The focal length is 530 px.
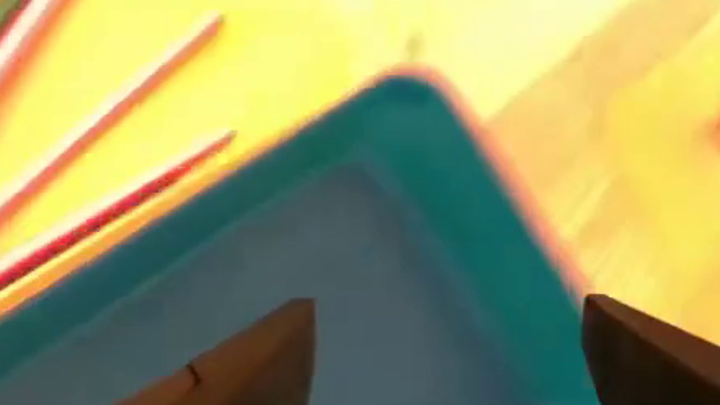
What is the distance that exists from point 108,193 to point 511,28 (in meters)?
0.210

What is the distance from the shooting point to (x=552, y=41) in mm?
287

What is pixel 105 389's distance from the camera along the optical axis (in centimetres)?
19.3

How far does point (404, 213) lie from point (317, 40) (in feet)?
0.287

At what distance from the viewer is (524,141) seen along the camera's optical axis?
0.884ft

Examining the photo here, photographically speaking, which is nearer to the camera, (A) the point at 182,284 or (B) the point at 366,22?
(A) the point at 182,284

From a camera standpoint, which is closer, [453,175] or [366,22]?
[453,175]

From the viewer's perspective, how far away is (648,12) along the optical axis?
31.5 centimetres

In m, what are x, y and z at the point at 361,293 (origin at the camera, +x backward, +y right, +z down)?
(-0.227, 0.001, 0.039)

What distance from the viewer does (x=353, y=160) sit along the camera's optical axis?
23.8cm

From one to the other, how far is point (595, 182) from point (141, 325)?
0.230 m

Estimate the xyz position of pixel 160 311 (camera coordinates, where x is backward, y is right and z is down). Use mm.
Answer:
(-204, -75, 41)

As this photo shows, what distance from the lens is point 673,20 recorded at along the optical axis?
321 mm

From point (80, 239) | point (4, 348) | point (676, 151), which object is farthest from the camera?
point (676, 151)

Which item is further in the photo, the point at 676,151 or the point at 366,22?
the point at 676,151

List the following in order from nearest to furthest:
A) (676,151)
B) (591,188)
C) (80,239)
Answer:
(80,239), (591,188), (676,151)

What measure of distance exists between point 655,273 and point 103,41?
290 mm

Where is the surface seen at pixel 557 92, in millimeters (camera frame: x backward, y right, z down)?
(-282, 108, -60)

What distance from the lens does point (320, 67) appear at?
0.243 metres

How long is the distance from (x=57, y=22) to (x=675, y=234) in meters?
0.317

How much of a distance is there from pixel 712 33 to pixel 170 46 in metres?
0.328

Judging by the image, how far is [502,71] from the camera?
27.3 cm

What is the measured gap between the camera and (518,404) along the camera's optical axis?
239 millimetres
